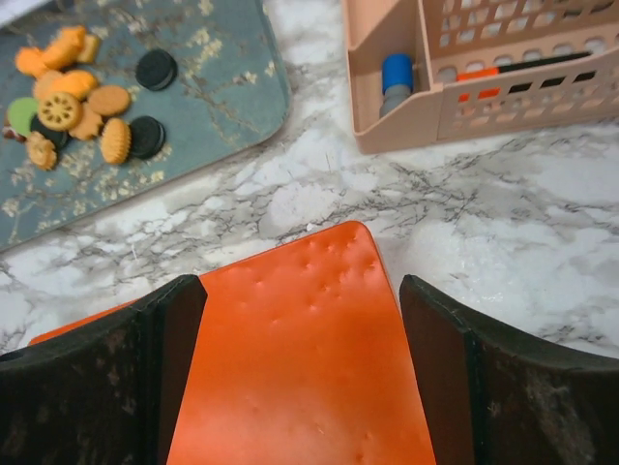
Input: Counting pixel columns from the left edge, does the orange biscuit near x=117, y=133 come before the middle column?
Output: yes
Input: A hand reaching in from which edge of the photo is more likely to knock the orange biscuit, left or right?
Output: left
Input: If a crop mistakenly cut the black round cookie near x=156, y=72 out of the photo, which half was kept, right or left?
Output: right
